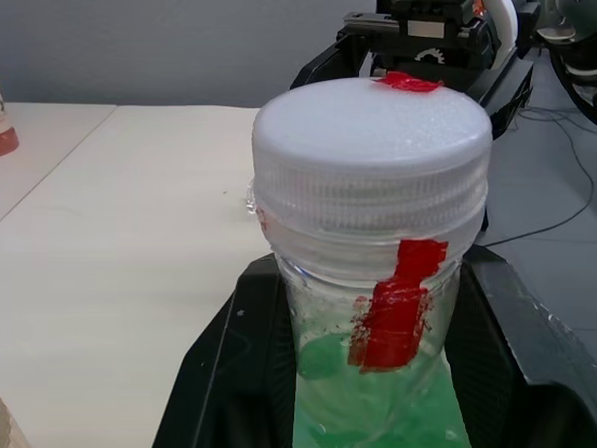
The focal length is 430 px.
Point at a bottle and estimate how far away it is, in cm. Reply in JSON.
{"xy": [371, 184], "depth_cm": 5.5}
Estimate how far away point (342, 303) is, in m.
0.07
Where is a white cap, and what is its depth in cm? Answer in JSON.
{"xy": [363, 159], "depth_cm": 5.5}
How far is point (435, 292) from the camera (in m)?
0.07
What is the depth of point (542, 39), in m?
0.30
